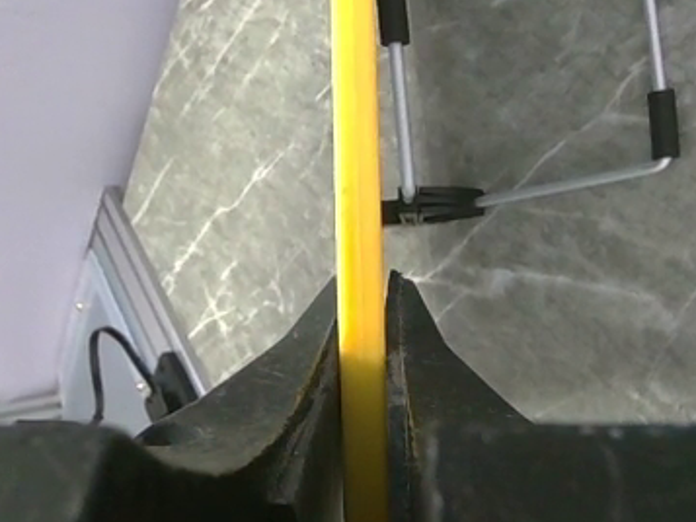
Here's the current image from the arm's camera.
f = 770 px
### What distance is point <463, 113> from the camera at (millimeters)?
372 millimeters

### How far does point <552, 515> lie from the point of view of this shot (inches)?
1.2 inches

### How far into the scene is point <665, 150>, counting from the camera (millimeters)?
283 millimeters

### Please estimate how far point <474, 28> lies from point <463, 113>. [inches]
1.7 inches

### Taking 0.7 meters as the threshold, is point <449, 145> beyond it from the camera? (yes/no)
No

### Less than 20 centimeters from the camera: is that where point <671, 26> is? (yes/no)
No

